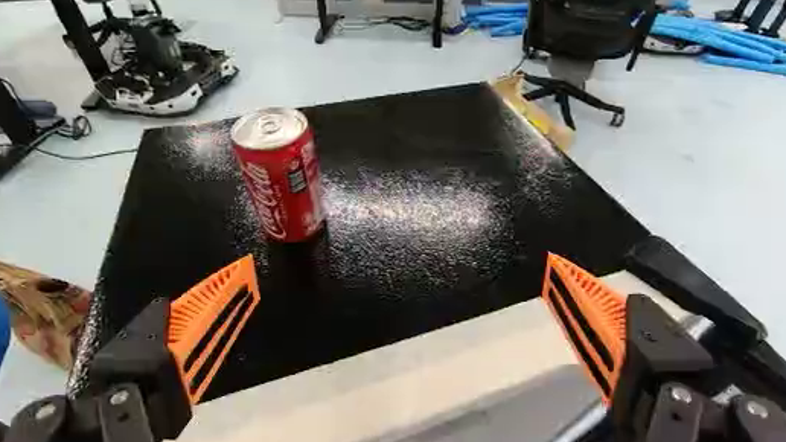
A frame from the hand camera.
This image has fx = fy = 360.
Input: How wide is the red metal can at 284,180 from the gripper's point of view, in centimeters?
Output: Around 5.5 centimeters
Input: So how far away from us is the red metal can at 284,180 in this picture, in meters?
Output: Around 0.268 meters
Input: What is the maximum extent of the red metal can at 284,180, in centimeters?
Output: Around 11.4 centimeters
